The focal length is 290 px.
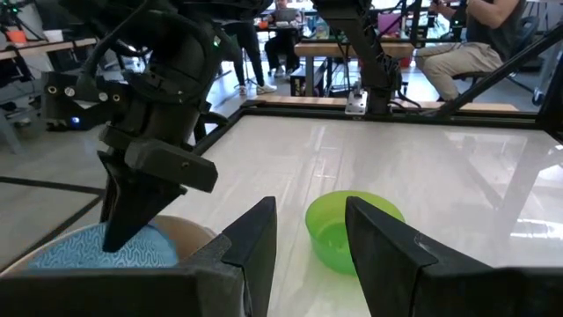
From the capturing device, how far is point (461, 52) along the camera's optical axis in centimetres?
187.4

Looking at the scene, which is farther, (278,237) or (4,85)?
(4,85)

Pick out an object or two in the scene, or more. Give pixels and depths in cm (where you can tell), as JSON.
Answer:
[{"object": "green bowl", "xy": [331, 239]}, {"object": "table", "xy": [431, 168], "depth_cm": 52.1}]

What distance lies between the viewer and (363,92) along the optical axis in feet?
2.72

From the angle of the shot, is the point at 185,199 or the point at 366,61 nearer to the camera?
the point at 185,199

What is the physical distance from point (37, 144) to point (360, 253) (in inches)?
128.51

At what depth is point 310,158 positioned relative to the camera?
57.0cm

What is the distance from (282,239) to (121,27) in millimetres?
296

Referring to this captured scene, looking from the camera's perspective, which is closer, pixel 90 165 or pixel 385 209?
pixel 385 209

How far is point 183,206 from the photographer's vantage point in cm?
45.5

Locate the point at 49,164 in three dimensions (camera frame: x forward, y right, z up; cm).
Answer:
(217.4, -181.0, -2.6)

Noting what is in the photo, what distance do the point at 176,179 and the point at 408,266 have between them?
18.8cm

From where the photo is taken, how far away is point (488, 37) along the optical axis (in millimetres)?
1805

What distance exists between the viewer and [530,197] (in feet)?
1.43

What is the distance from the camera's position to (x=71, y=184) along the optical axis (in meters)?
1.91

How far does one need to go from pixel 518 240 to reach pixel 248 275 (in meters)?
0.44

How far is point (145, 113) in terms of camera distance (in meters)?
0.21

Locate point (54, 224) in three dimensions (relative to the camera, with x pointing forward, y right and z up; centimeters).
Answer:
(156.4, -127.3, -35.6)
